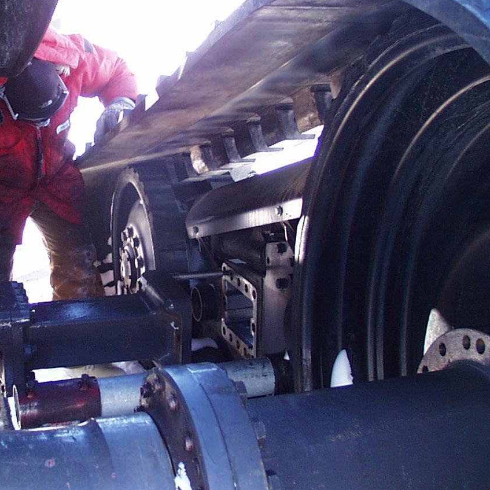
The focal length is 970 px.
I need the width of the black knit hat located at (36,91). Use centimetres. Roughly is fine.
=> 21 cm
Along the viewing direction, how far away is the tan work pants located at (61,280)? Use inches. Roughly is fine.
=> 162 in
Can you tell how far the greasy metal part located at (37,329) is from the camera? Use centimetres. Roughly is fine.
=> 271 cm
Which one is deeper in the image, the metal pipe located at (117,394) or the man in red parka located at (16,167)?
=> the man in red parka
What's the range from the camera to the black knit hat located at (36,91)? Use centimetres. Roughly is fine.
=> 327 cm
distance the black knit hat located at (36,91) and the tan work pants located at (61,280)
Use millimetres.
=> 1082 mm
